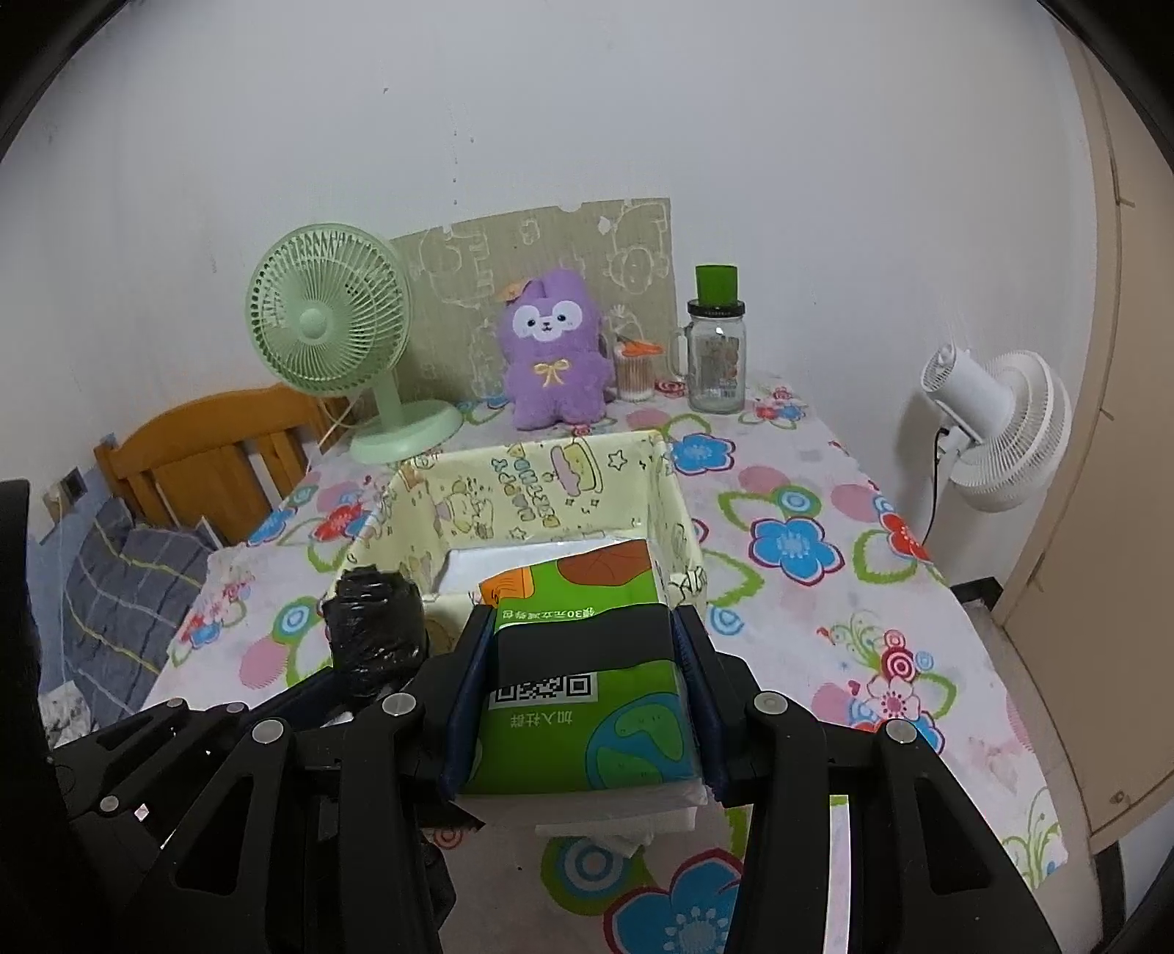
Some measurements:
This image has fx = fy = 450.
How wide should I open the fingers to get around the purple plush at pixel column 548, row 332? Tell me briefly.
Answer:
That'd be about 0.123 metres.
What's the depth of the pale yellow cartoon-print fabric box at pixel column 596, row 485 in this frame? Tell me briefly.
Answer:
About 0.331 metres.
What distance is there between the pale yellow cartoon-print fabric box at pixel column 596, row 485 and the purple plush at pixel column 548, row 332? Tell me briefly.
Answer:
It's about 0.291 metres.
